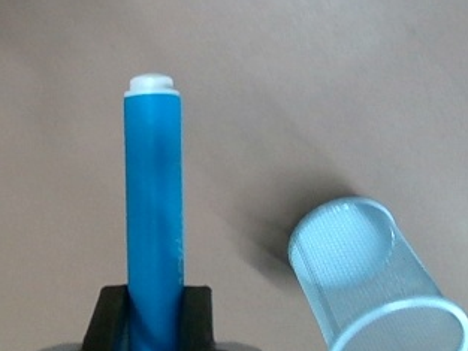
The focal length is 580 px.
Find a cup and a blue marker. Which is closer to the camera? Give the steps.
Cup: at (377, 300), depth ≈ 32.4 cm
Blue marker: at (156, 211), depth ≈ 14.7 cm
Comparison: 14.7 < 32.4
Closer to the camera: blue marker
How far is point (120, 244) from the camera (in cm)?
39.3
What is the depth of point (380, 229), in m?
0.375
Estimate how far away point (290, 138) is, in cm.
37.1
